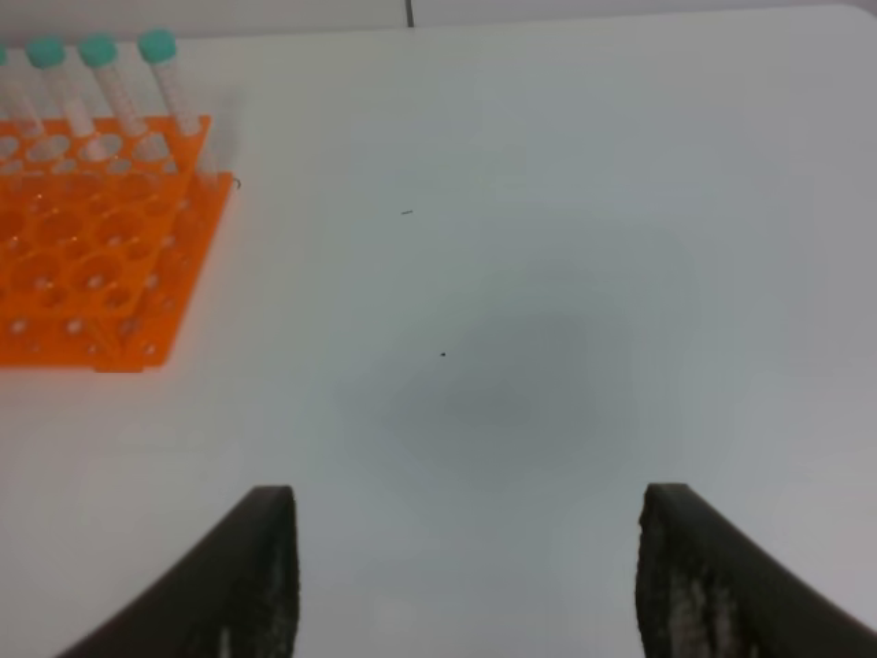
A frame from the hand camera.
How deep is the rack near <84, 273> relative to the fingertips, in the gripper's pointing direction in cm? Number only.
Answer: 34.3
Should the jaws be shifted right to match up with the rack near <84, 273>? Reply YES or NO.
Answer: NO
